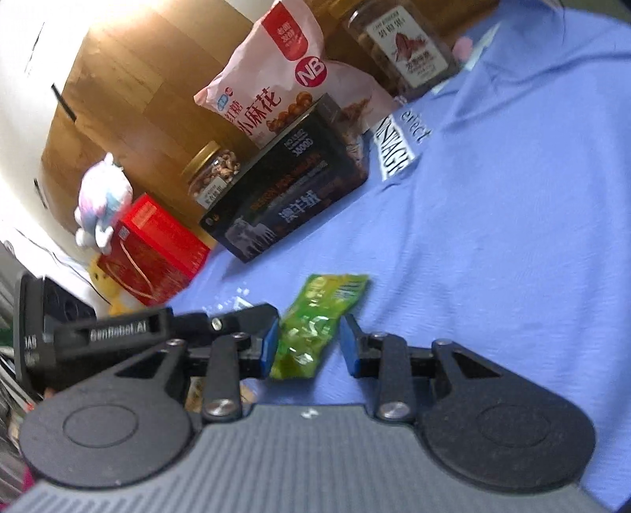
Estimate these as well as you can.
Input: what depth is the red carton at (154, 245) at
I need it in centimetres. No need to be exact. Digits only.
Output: 49
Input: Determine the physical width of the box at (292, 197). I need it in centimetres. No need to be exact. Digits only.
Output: 8
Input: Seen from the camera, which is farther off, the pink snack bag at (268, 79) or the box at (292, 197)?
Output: pink snack bag
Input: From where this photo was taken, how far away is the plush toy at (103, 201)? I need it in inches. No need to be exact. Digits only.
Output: 17
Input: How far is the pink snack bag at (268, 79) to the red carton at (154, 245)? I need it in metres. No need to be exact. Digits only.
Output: 0.35
